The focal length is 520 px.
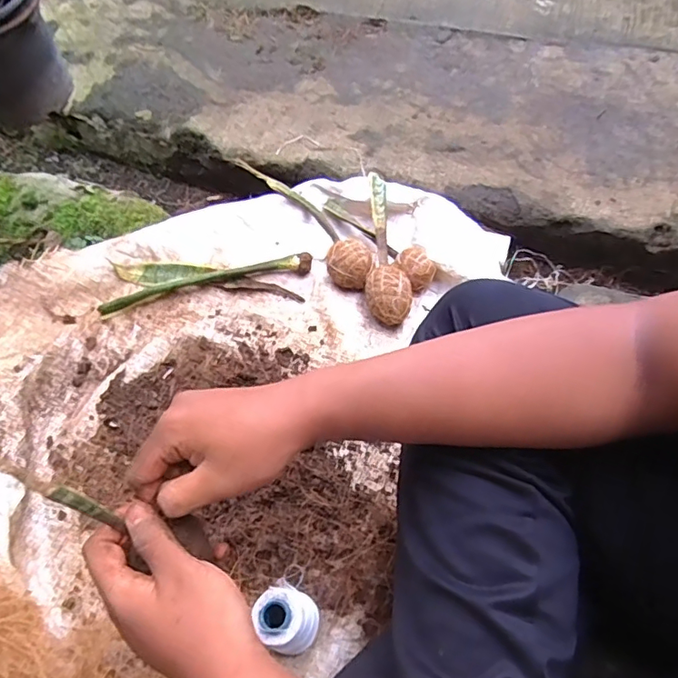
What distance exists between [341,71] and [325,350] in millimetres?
595

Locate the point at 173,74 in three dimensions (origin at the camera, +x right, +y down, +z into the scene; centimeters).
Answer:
(-32.0, -51.1, 103.1)

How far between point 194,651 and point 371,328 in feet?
1.544

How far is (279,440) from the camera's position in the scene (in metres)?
0.355

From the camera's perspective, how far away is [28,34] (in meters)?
0.624

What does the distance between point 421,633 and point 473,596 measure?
0.175ft

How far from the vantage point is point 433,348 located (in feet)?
1.224

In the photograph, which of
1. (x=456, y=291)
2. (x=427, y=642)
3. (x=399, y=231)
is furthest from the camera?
(x=399, y=231)

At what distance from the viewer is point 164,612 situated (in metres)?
0.320

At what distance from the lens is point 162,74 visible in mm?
1032

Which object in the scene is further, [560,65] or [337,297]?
[560,65]

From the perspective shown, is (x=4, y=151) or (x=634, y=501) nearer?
(x=634, y=501)

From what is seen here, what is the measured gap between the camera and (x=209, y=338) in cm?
72.3

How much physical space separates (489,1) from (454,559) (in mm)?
1147

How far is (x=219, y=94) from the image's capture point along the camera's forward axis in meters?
0.991

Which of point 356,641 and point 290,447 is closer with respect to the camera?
point 290,447

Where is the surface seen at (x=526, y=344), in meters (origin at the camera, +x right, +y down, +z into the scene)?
(0.129, 0.004, 0.351)

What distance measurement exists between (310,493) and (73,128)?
2.883ft

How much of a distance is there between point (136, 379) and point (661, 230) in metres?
0.784

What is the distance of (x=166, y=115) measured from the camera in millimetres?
973

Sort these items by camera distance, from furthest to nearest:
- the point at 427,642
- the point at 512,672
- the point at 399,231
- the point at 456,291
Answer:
the point at 399,231 → the point at 456,291 → the point at 427,642 → the point at 512,672

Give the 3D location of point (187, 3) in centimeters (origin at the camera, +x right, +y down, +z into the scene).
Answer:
(-32.8, -73.1, 116.1)

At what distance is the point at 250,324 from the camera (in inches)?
28.86
